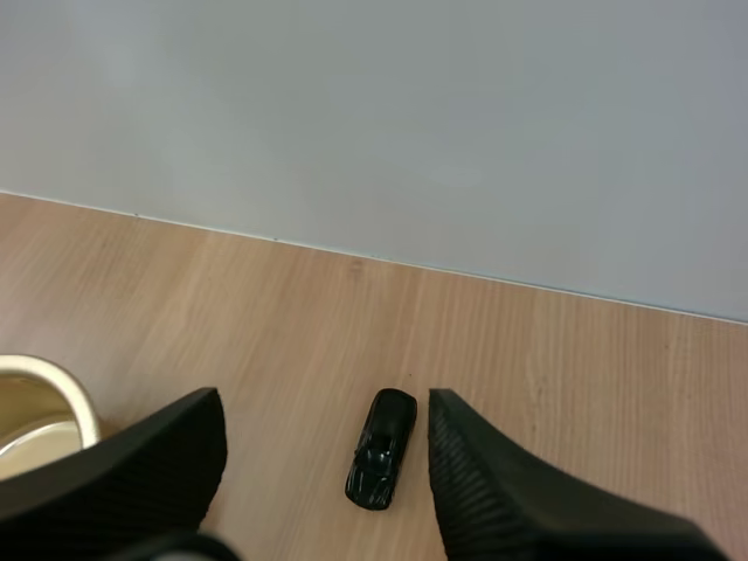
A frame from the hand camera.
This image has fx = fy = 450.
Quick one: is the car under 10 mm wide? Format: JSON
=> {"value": false}
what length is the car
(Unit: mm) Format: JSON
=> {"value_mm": 68}
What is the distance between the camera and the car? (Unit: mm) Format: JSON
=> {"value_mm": 261}
